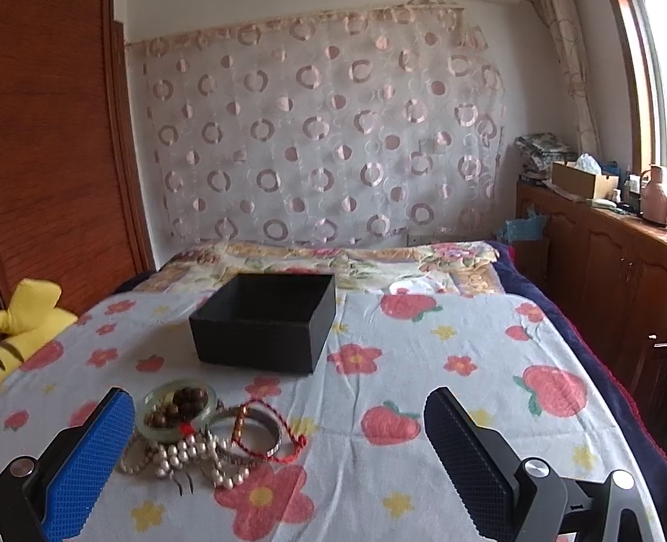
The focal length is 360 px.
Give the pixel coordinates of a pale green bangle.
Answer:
(180, 409)

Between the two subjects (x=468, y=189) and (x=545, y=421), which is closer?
(x=545, y=421)

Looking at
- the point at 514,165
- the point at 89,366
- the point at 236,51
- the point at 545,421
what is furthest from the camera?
the point at 514,165

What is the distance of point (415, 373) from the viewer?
1.096 feet

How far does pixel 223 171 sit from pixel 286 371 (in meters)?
2.066

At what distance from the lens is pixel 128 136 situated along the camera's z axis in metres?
1.981

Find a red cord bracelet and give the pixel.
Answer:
(270, 435)

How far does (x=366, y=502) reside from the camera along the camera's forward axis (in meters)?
0.202

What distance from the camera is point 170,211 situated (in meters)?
2.258

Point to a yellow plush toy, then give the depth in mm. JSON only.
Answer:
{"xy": [20, 331], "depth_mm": 557}

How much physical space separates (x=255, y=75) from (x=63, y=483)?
2.299m

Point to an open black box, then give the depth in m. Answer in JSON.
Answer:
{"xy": [264, 328], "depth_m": 0.324}

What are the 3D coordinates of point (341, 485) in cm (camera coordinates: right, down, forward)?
(1.0, 14.7, 21.6)

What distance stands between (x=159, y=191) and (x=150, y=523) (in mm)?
2408

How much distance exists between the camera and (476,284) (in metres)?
1.154

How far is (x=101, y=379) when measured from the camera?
1.063 ft

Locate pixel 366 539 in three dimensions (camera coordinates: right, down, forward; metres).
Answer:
(0.027, 0.162, 0.173)

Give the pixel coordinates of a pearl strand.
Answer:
[189, 459]

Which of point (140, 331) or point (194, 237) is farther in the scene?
point (194, 237)

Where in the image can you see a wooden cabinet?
(630, 261)

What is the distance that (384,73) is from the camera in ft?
6.251

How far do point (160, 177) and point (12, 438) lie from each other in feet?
7.488

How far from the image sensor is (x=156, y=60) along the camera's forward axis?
1.882 metres
